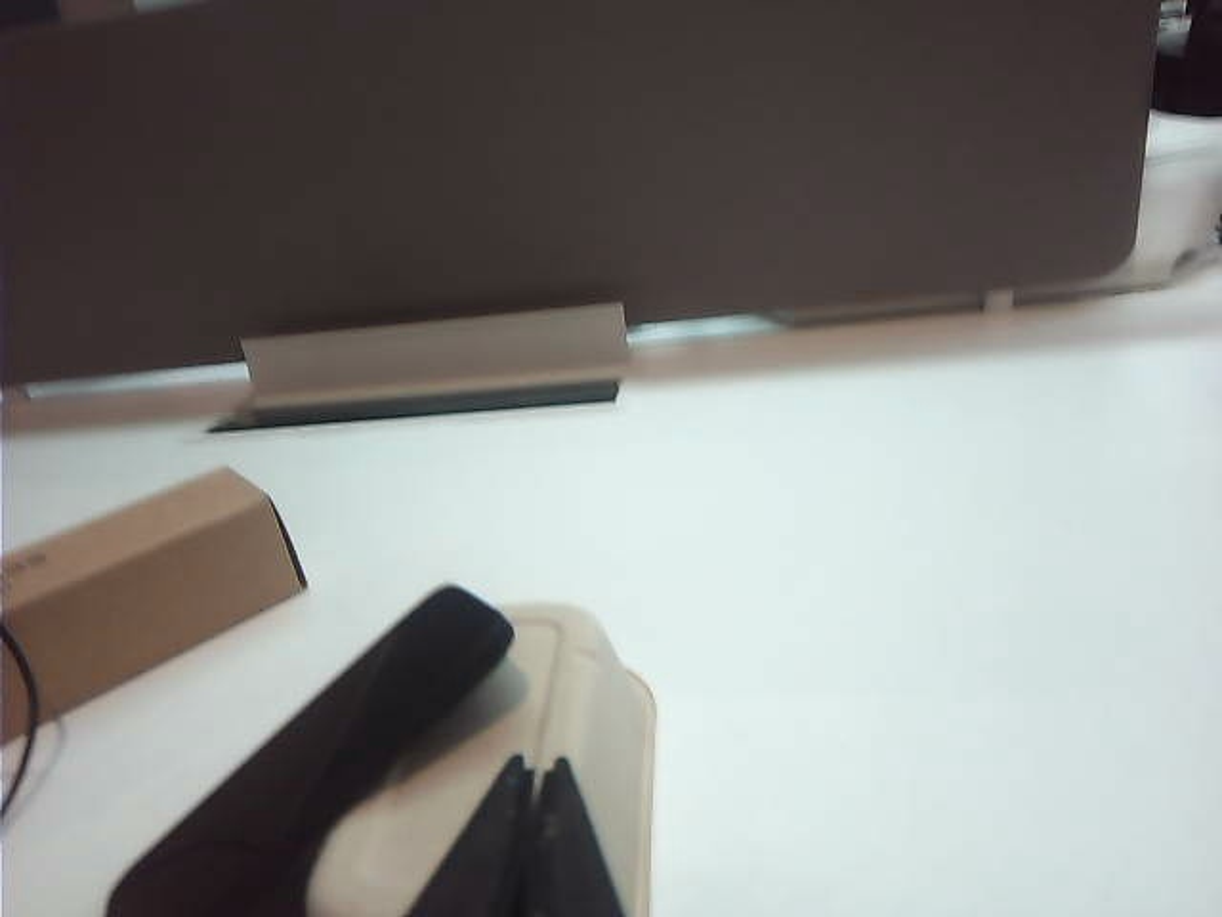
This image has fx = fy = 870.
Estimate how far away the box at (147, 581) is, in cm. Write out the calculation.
Physical size: about 8.3 cm
Edge pixels: (119, 511), (175, 651)
Size in the image = sqrt((175 - 119)^2 + (651 - 511)^2) = 151 px
Depth = focal length * physical size / size in the image = 870 * 8.3 / 151 = 47.8 cm
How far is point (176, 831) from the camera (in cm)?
29.9
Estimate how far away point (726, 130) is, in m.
0.707
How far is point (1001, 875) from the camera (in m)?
0.281
